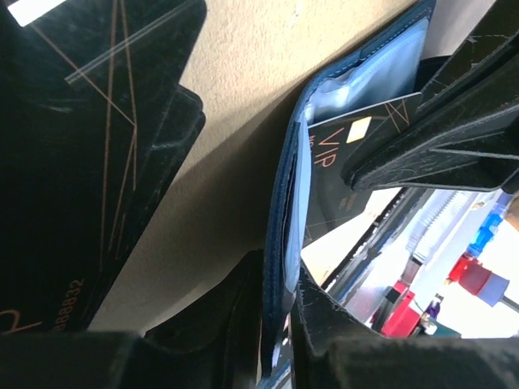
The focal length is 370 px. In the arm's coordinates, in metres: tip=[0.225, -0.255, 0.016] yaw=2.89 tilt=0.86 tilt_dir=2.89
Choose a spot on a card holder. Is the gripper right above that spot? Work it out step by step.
Card holder: at (369, 79)
Spot straight below the gripper: (254, 243)
Gap right in the image ≈ 0.057 m
Gap up in the image ≈ 0.054 m
Image right, in the arm's axes = (cos(yaw), sin(yaw)) = (cos(2.89), sin(2.89)) = (-0.969, 0.249)
Image up, in the arm's axes = (-sin(yaw), cos(yaw)) = (-0.249, -0.969)
Move = gap right · image right + gap up · image up = 0.057 · (-0.969, 0.249) + 0.054 · (-0.249, -0.969) = (-0.069, -0.038) m
Target = tip + move = (0.225, -0.255) + (-0.069, -0.038) = (0.156, -0.293) m
Length of the move = √((-0.069)² + (-0.038)²) = 0.079 m
Lined up (within 0.02 m)? 0.079 ≥ 0.02, so no
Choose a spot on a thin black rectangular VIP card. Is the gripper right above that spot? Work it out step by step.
Thin black rectangular VIP card: at (347, 137)
Spot straight below the gripper: (254, 243)
Gap right in the image ≈ 0.040 m
Gap up in the image ≈ 0.039 m
Image right, in the arm's axes = (cos(yaw), sin(yaw)) = (cos(2.89), sin(2.89)) = (-0.969, 0.249)
Image up, in the arm's axes = (-sin(yaw), cos(yaw)) = (-0.249, -0.969)
Move = gap right · image right + gap up · image up = 0.040 · (-0.969, 0.249) + 0.039 · (-0.249, -0.969) = (-0.048, -0.028) m
Target = tip + move = (0.225, -0.255) + (-0.048, -0.028) = (0.177, -0.283) m
Length of the move = √((-0.048)² + (-0.028)²) = 0.056 m
Lined up (within 0.02 m)? 0.056 ≥ 0.02, so no
